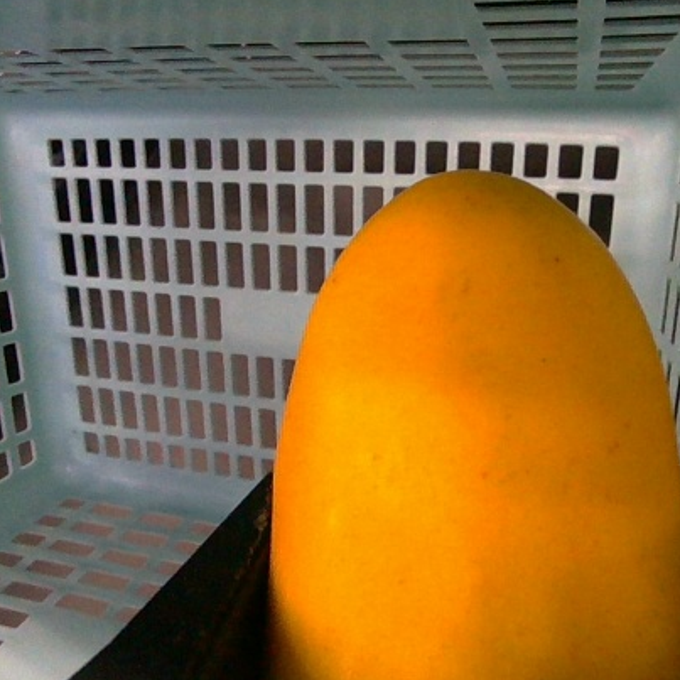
Q1. Give the straight-line distance between the basket at column 129, row 135 and the tool tip. No need to be exact.
A1. That's about 276 mm.

